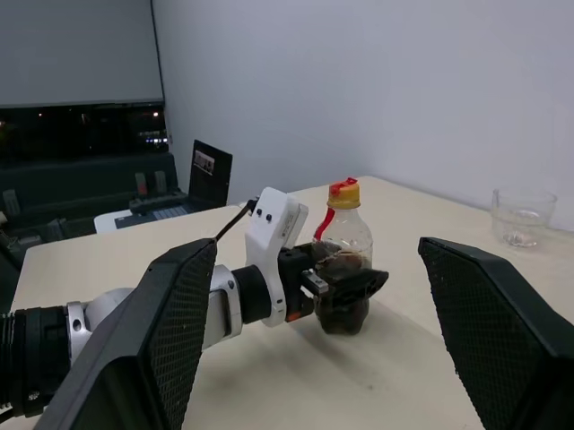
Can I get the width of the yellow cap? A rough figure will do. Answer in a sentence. It measures about 1 inch.
